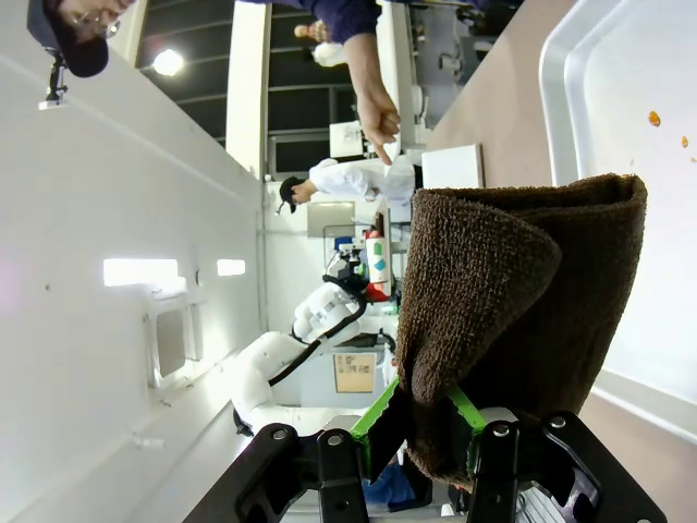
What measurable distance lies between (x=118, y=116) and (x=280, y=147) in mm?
3307

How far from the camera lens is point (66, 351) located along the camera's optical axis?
5.503ft

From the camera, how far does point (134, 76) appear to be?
2268 mm

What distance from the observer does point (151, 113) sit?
2.58 m

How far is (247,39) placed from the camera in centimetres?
465.6

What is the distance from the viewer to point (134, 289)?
2.41 m

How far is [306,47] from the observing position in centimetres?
493.0

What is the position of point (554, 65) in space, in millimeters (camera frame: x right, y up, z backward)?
(228, 223, -344)

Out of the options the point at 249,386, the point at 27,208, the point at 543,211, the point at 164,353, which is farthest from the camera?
the point at 164,353

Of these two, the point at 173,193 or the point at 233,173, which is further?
the point at 233,173

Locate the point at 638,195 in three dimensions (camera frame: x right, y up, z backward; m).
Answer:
(0.085, 0.022, -0.090)

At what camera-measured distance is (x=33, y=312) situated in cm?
144.7

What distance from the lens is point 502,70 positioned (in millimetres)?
512

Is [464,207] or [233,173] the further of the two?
[233,173]

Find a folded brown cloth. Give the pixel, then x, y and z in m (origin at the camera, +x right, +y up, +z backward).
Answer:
(512, 305), at (0.044, -0.008, -0.096)

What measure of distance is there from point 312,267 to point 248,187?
4.746 ft

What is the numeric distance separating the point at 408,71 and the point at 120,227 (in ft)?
6.35

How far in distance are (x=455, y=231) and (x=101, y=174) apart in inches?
97.97
